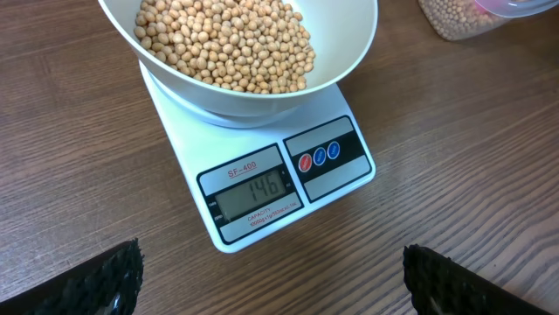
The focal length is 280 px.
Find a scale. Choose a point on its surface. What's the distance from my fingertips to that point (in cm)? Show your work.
Where the fingertips would meet: at (277, 258), depth ~ 9.5 cm
Scale: at (271, 166), depth ~ 22.3 cm
Forward = object depth - fingertip depth = 22.3 - 9.5 = 12.8 cm
Right of the fingertips ~ -0.6 cm
Down from the fingertips ~ -2.7 cm
Straight-line distance = sqrt(forward**2 + right**2 + down**2) = sqrt(12.8**2 + (-0.6)**2 + (-2.7)**2) = 13.1 cm
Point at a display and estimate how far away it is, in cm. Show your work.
Location: (263, 188)
Edge pixels: (221, 209), (280, 179)
Size in the image = sqrt((280 - 221)**2 + (209 - 179)**2) = 66 px
Actual size ~ 5.0 cm
Depth = focal length * actual size / size in the image = 280 * 5.0 / 66 = 21.2 cm
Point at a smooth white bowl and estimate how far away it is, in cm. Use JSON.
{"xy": [338, 22], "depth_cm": 21.3}
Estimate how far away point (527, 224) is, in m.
0.30
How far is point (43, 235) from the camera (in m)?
0.19
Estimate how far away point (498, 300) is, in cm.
6.1
